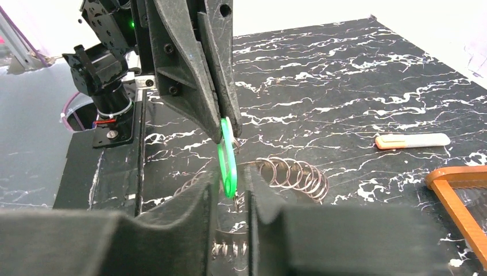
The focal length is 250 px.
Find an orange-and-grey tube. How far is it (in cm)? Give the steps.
Position in the image: (389, 141)
Opposite edges: (375, 141), (449, 140)
Apparent span = sqrt((449 - 375)**2 + (141 - 140)**2) = 74 px
Real span ~ 12.4 cm
Distance from the camera = focal length * real span / apparent span = 250 * 12.4 / 74 = 41.9 cm
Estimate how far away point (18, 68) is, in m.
0.649
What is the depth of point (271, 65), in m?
0.613
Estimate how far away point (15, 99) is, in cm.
55.5
